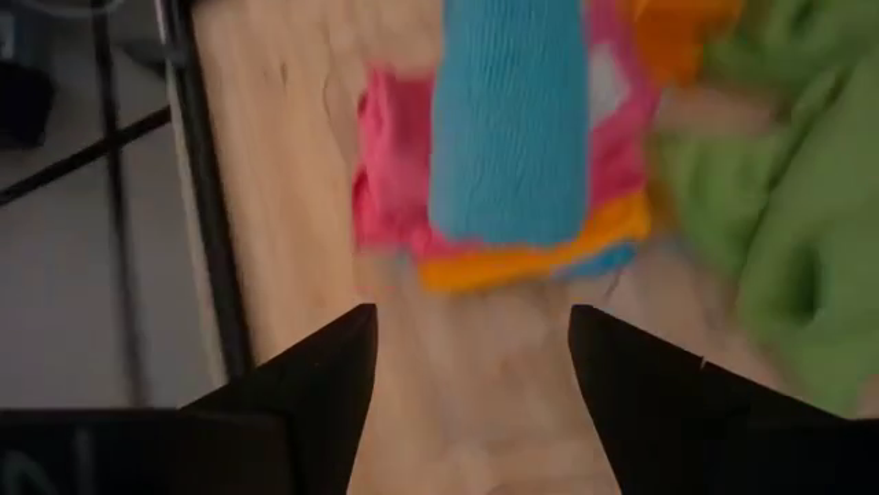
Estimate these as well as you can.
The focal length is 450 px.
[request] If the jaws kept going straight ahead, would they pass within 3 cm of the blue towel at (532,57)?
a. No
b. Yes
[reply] a. No
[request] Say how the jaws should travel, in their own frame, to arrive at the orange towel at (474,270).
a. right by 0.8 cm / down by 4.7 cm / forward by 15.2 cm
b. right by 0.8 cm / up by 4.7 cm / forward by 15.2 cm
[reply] a. right by 0.8 cm / down by 4.7 cm / forward by 15.2 cm
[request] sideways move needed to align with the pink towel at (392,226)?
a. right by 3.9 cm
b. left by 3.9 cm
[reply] b. left by 3.9 cm
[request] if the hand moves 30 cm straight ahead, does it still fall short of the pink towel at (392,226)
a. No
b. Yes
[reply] a. No
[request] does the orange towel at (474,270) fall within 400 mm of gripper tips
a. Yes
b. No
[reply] a. Yes
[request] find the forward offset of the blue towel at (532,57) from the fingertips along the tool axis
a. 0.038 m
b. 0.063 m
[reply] b. 0.063 m
